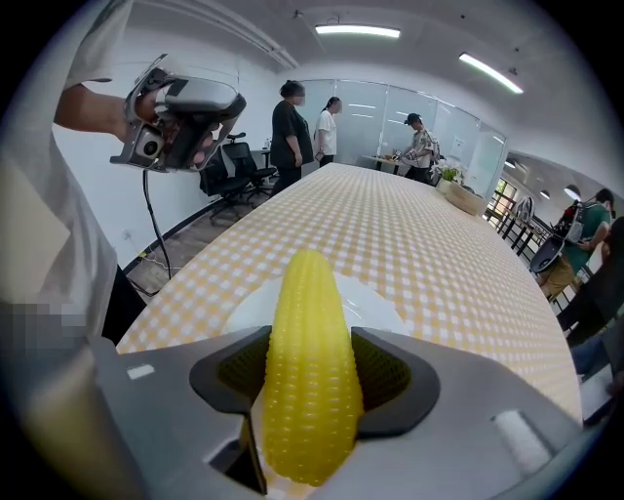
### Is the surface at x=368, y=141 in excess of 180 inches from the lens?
No.

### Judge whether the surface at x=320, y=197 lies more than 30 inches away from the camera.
No.

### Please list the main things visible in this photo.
Corn, gripper jaws, plate, checked tablecloth, chairs, people, ceiling lights

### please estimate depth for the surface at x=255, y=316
4.4 inches.

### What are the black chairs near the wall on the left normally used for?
Sitting on

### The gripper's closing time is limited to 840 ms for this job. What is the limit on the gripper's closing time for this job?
The gripper's closing time is limited to 840 ms.

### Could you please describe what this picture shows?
A gripper holds a yellow ear of corn above a white plate on a long table with a checked tablecloth, while several people stand in the room.

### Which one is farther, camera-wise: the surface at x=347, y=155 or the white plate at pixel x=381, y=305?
The surface at x=347, y=155.

